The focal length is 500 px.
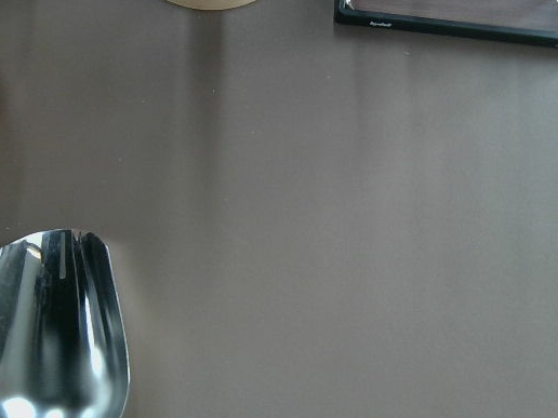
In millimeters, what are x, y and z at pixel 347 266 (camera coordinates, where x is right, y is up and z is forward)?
(49, -41, 357)

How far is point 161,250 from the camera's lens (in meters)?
0.344

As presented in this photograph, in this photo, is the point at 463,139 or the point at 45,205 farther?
the point at 463,139

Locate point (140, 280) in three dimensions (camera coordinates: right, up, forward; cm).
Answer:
(-9.5, -4.9, 34.1)

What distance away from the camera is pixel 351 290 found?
356mm

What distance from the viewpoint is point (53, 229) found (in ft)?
1.097

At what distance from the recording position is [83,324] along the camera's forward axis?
0.314 meters

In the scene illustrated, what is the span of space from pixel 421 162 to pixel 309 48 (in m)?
0.117

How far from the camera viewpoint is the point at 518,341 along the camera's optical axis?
365 mm

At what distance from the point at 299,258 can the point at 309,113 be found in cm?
10.4

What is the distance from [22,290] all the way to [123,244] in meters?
0.068

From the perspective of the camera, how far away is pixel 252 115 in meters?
0.356

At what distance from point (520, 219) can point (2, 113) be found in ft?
1.234

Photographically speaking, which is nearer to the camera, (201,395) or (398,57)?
(201,395)

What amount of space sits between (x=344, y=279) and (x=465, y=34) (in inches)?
7.95

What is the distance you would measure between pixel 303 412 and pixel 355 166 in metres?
0.175

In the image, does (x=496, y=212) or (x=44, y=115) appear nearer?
(x=44, y=115)

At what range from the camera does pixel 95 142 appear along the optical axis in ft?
1.128

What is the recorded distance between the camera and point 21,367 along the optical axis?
302 mm

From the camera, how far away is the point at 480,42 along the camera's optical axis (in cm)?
37.7

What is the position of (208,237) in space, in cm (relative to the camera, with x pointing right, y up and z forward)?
(-4.9, -2.0, 34.8)
